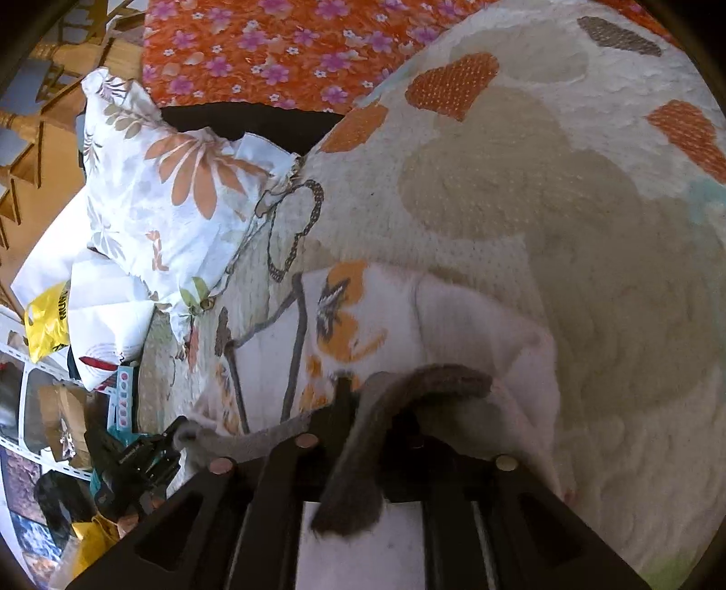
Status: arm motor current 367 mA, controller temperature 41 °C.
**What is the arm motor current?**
The arm motor current is 367 mA.

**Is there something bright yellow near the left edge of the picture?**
Yes, there is something bright yellow near the left edge.

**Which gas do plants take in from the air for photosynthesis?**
Plants take in carbon dioxide for photosynthesis.

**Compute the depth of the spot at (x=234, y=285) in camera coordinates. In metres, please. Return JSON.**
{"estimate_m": 0.351}

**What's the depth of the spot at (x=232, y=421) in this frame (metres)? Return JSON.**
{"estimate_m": 0.255}

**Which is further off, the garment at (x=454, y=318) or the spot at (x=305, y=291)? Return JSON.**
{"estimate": "spot at (x=305, y=291)"}

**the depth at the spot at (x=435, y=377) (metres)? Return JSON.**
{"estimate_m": 0.094}

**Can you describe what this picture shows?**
A dark gripper is over a pale garment with grey trim on a patterned bedspread, with a floral pillow, a beaded string and cluttered shelves nearby.

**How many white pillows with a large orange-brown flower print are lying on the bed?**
There is one pillow like that.

